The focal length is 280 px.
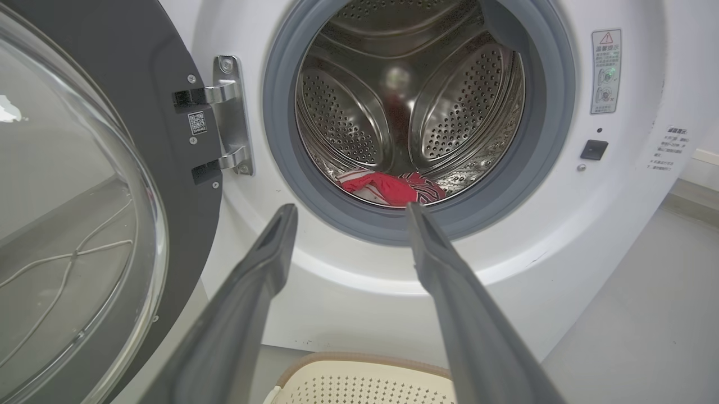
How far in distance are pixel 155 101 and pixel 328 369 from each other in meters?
0.43

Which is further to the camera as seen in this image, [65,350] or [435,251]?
[65,350]

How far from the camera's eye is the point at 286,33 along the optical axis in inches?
11.05

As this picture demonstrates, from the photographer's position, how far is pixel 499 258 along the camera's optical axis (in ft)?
1.30

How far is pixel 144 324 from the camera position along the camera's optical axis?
7.67 inches

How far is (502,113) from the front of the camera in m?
0.65

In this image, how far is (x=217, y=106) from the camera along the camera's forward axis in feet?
1.03

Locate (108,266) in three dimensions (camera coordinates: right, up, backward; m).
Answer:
(-0.226, -0.067, -0.246)

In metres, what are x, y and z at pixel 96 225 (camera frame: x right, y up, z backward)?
(-0.213, -0.026, -0.222)

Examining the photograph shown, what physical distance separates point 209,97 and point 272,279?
267 millimetres

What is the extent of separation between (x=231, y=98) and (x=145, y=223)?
16.9cm

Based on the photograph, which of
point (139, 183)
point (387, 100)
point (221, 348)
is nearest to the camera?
point (221, 348)

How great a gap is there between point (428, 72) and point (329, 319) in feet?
1.85

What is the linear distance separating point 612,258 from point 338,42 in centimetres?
62.0

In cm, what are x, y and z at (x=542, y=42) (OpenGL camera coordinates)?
(17.7, 14.4, -25.7)

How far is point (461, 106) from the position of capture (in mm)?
670

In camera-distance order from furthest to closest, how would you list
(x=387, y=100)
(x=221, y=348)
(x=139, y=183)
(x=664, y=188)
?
(x=387, y=100)
(x=664, y=188)
(x=139, y=183)
(x=221, y=348)

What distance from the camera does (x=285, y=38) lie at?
283 millimetres

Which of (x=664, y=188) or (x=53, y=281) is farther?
(x=664, y=188)

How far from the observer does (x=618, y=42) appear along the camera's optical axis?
0.817 feet

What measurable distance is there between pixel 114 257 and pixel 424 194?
43.3 cm

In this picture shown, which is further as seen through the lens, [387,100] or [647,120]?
[387,100]

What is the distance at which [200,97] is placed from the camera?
281 mm
